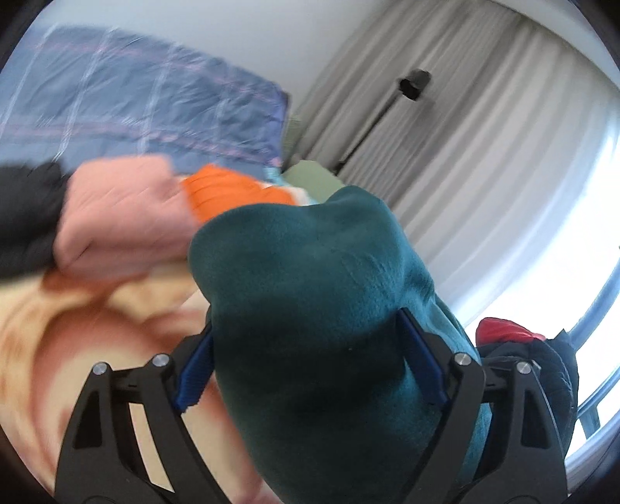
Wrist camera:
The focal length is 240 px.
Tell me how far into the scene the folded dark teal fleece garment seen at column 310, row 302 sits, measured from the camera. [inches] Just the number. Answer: 3.8
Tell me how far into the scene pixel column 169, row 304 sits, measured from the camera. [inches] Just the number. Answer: 10.1
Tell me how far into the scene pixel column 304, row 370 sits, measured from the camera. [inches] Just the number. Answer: 3.6
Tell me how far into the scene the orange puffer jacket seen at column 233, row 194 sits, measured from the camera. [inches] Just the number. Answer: 17.2
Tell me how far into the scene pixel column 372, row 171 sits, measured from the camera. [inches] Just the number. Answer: 45.4
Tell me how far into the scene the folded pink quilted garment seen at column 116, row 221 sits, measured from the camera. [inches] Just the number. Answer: 8.3
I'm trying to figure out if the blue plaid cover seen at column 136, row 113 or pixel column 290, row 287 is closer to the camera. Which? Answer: pixel column 290, row 287
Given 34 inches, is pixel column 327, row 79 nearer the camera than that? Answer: no
